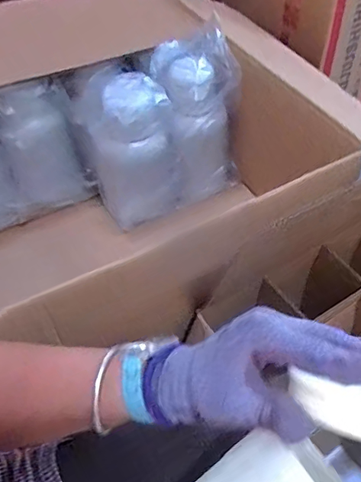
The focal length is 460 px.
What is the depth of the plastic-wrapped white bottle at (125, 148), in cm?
82.1
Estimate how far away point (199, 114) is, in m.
0.796
